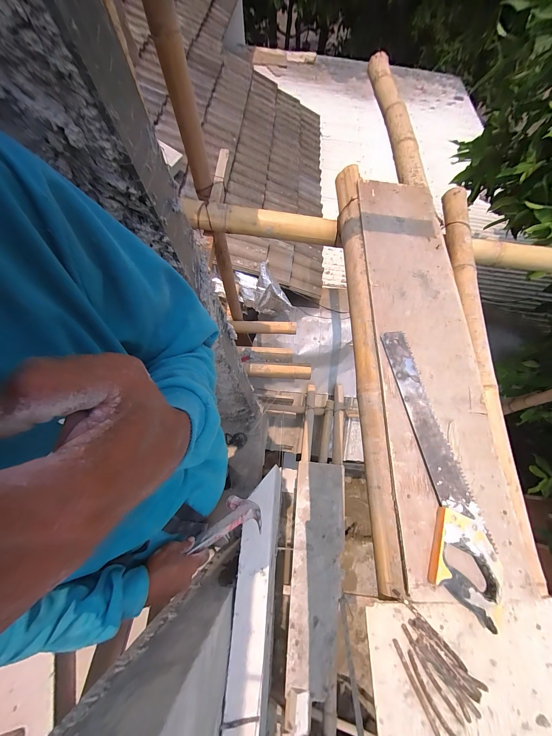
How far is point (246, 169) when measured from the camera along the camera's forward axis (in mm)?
2186

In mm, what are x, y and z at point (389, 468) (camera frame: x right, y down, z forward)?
(222, 197, 514)

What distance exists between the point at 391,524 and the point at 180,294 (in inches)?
20.75

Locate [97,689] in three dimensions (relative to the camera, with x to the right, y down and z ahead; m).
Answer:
(-0.217, 0.391, 0.319)

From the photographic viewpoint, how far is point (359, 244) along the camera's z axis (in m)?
0.72

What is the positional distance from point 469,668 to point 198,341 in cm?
64.2

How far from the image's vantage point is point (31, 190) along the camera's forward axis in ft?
0.53

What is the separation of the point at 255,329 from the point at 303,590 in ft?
6.25

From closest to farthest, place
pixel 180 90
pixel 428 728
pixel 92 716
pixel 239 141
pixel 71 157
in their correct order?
pixel 71 157, pixel 92 716, pixel 428 728, pixel 180 90, pixel 239 141

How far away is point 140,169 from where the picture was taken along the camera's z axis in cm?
26.3

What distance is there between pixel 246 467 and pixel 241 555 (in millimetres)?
609

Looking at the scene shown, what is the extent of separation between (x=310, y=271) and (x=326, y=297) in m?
0.25

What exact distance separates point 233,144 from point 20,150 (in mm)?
2623

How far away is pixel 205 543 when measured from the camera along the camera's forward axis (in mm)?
500

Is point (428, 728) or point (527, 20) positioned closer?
point (428, 728)

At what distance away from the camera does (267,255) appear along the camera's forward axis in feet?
7.01

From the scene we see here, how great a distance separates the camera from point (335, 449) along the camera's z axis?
7.778ft

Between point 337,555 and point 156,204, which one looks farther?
point 337,555

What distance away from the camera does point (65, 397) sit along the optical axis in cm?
9.9

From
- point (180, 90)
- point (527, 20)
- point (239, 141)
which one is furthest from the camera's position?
point (239, 141)

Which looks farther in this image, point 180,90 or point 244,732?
point 180,90

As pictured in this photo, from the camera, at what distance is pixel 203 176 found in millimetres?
967

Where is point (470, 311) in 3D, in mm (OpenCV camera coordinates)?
(538, -155, 724)
